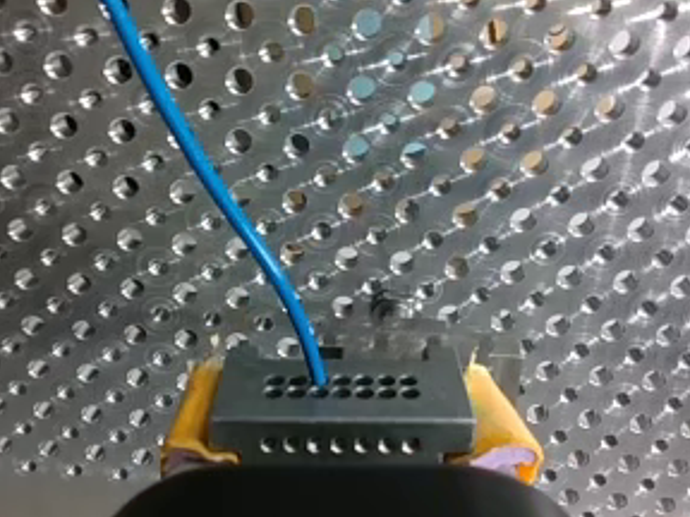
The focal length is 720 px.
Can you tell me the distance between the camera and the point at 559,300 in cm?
26.6

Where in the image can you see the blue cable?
(216, 195)

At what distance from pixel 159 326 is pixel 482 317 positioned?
0.407ft

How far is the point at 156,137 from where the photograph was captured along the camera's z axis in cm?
24.9

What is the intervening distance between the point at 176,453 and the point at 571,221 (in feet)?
0.593

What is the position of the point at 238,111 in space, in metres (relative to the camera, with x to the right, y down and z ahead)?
(-0.036, -0.049, 0.244)

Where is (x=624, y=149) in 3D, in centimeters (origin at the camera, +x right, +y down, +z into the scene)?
(9.2, -3.6, 24.3)

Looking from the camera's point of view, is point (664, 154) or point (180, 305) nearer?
point (664, 154)

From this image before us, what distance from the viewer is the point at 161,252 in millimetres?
266

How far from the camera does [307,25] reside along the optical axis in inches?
9.15

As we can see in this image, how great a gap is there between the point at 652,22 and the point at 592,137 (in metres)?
0.038

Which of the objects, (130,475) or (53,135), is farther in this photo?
(130,475)

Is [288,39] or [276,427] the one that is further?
[288,39]

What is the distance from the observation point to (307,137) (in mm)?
247

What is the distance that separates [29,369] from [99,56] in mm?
132

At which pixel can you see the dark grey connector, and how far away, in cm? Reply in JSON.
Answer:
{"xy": [343, 398], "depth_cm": 11.5}

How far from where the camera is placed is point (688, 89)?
0.234m

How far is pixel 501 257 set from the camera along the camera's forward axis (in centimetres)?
26.1

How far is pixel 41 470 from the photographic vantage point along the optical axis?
310mm
